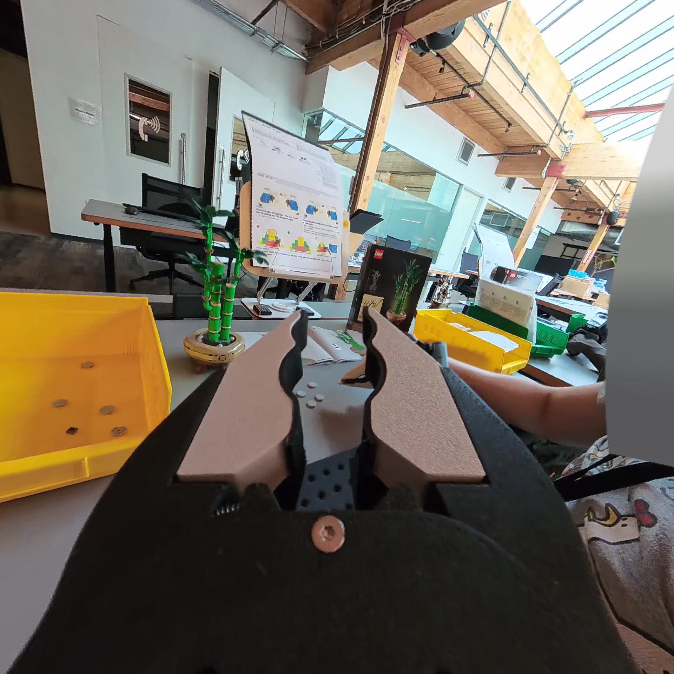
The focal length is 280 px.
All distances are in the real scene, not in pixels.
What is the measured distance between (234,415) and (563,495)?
0.41m

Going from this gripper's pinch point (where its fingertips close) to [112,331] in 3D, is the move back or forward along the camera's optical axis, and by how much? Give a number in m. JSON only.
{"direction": "forward", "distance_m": 0.317}

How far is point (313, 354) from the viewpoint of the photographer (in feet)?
2.15

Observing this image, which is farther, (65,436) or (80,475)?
(65,436)

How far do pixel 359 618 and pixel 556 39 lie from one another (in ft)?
22.77

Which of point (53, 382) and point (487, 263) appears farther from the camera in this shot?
point (487, 263)

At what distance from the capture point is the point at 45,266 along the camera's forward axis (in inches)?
103.87

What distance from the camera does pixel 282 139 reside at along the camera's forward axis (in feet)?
2.63

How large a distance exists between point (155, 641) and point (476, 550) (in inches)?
1.97

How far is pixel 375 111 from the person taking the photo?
3.18m

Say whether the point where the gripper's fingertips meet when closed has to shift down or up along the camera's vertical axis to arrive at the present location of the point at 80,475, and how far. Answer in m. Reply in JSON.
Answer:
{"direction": "down", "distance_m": 0.142}

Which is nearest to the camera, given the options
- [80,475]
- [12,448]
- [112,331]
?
[80,475]

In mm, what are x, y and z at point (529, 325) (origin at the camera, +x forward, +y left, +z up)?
(932, -634, 36)

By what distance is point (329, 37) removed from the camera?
3.64 metres

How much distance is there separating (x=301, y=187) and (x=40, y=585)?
0.84 m

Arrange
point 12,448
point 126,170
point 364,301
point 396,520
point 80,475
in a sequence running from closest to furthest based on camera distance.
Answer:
point 396,520
point 80,475
point 12,448
point 364,301
point 126,170

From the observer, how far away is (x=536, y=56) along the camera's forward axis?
403.6 centimetres

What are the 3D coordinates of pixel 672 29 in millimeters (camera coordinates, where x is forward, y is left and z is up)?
(4008, -4754, 4361)

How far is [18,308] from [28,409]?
0.518ft

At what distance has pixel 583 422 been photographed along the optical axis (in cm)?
42.0

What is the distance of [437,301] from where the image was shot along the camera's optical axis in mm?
1333

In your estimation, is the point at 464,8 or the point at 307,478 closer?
the point at 307,478

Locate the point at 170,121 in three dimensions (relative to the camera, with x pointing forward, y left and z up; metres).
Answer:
(3.638, 2.148, 2.771)

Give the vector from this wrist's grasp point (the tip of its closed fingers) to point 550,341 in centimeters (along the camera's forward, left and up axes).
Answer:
(89.2, -79.1, -3.2)

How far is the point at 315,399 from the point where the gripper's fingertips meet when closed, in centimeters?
37.6

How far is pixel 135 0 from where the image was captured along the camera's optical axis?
3.06 metres

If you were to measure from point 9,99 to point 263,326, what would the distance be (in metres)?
5.92
